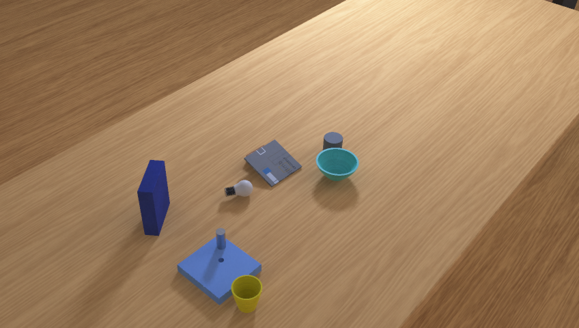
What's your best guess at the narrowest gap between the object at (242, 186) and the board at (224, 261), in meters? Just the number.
0.09
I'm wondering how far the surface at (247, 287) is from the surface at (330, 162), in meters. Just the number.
0.34
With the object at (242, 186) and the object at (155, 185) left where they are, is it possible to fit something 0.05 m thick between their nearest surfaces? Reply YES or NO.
YES
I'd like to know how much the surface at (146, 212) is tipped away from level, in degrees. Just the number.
90
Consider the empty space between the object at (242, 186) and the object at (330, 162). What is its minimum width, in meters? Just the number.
0.13
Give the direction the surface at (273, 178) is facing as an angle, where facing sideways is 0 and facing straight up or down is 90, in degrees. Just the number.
72
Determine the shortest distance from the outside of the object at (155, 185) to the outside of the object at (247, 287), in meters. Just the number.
0.18
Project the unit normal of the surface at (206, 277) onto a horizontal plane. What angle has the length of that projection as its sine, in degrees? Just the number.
0
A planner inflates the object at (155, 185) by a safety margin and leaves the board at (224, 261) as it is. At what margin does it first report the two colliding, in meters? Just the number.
0.08
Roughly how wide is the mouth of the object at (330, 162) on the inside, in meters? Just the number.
0.07
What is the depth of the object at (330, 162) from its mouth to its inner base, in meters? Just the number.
0.03
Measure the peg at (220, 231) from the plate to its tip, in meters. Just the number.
0.03
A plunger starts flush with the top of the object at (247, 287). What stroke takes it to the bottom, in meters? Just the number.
0.04
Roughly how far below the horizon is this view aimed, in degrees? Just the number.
40
